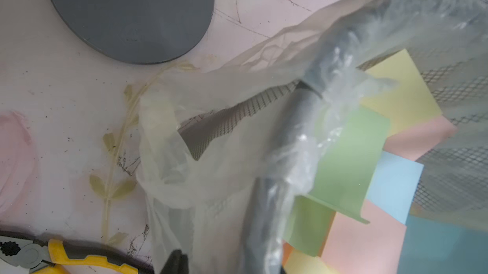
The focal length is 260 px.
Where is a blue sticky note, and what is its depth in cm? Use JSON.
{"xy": [395, 179], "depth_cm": 19.2}
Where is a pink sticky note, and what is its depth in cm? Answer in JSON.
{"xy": [361, 251], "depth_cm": 17.2}
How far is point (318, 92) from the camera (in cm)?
7.7
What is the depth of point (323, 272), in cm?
17.2
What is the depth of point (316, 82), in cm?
8.0
